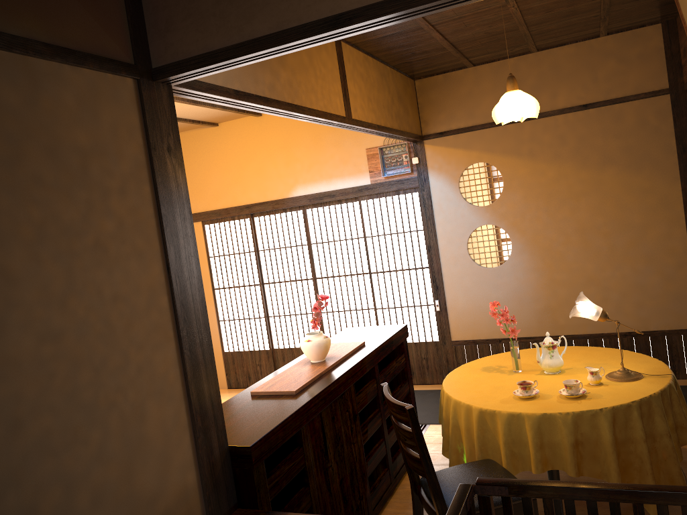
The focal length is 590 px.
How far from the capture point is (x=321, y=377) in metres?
3.25

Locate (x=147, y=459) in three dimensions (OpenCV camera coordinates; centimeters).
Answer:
(-67, 75, 203)

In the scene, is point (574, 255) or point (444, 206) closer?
point (574, 255)

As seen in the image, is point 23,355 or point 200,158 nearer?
point 23,355

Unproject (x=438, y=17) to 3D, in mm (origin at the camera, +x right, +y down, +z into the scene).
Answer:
(634, -1487, 3973)

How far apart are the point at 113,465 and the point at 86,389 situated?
10.7 inches

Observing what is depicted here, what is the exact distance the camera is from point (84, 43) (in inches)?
78.3

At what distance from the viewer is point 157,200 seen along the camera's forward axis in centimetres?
222

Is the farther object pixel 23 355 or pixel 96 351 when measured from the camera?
pixel 96 351

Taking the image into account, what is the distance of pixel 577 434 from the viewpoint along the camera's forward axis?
2.97 metres

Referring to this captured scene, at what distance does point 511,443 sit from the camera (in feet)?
10.2

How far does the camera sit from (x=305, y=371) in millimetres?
3368

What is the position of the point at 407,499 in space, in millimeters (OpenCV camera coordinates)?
(404, 1637, 3747)

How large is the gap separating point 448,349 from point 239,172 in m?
2.98

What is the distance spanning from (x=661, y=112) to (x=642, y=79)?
329mm

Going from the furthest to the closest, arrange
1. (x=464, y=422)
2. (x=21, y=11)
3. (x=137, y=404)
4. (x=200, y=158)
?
1. (x=200, y=158)
2. (x=464, y=422)
3. (x=137, y=404)
4. (x=21, y=11)

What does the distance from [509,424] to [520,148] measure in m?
3.09

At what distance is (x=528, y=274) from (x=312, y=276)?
2266mm

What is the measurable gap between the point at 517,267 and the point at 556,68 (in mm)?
1839

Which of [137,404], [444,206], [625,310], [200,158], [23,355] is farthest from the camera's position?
[200,158]

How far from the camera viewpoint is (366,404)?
11.7 ft

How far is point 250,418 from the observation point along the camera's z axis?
108 inches

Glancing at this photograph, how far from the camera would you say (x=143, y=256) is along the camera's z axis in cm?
212
